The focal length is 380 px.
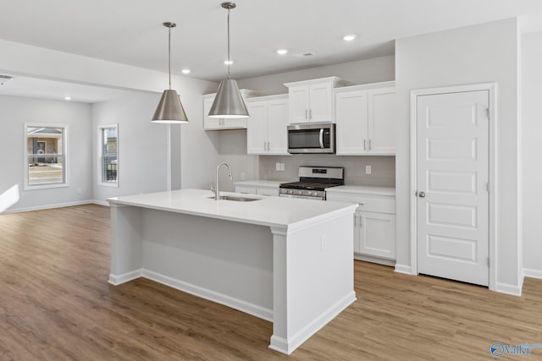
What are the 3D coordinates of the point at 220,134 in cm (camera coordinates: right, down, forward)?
(-89, -82, 665)

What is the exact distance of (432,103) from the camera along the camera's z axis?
390 cm

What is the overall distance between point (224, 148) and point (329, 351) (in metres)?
4.59

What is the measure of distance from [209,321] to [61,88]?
6331mm

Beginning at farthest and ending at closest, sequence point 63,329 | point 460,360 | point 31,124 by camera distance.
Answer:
point 31,124, point 63,329, point 460,360

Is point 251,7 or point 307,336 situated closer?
point 307,336

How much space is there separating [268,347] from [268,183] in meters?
3.14

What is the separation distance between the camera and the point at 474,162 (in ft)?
12.1

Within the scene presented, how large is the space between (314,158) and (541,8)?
3.08 m

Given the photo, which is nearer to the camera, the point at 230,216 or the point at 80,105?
the point at 230,216

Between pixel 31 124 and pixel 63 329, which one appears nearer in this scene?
pixel 63 329

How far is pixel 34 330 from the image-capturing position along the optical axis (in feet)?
9.29

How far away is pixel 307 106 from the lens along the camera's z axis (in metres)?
5.03

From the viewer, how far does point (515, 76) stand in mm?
3475

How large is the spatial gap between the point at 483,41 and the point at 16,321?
4.77m

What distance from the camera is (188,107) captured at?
6043mm

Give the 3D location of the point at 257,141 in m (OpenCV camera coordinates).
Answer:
(-0.20, -0.59, 5.73)

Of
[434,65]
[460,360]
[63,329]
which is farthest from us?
[434,65]

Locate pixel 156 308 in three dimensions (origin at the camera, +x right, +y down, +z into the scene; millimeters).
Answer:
(-980, 1092, 3230)

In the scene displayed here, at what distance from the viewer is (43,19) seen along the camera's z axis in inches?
137

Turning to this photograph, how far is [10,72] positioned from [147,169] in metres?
4.04

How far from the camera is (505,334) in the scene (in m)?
2.74

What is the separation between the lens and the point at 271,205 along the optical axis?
326 centimetres
